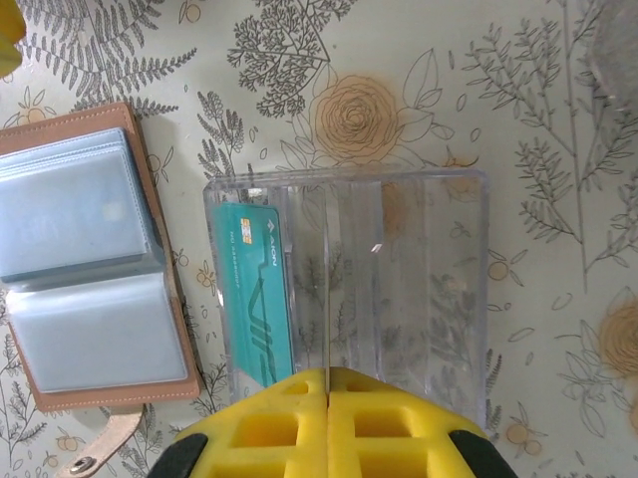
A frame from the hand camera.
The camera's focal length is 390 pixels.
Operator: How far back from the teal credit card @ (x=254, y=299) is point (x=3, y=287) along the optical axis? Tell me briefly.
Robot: Estimated 5.1 cm.
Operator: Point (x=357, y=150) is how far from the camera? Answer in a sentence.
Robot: Its depth is about 18.3 cm.
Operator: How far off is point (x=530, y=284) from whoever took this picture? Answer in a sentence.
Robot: I'd say 18.5 cm.
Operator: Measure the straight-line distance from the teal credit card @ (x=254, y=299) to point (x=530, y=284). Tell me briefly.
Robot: Just about 13.0 cm.
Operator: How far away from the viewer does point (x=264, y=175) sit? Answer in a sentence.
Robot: The camera is 19.0 cm from point (x=264, y=175).
